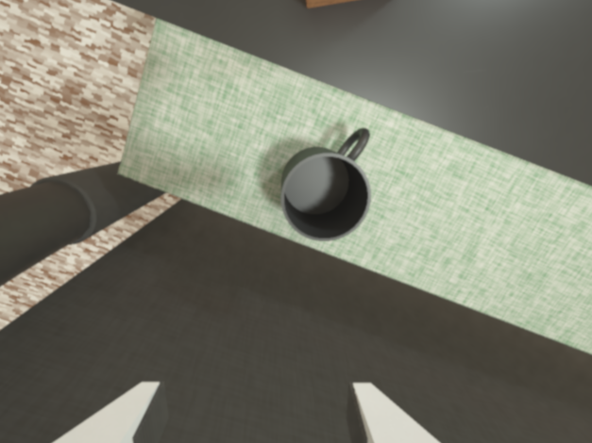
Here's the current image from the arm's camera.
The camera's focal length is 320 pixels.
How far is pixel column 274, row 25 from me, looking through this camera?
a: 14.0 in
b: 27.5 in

a

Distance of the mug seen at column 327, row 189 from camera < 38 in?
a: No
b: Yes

b

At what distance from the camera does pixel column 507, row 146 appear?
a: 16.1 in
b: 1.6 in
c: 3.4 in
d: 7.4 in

a

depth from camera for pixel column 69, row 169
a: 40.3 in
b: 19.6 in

a

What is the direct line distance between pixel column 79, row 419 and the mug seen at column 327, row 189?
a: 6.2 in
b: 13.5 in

b

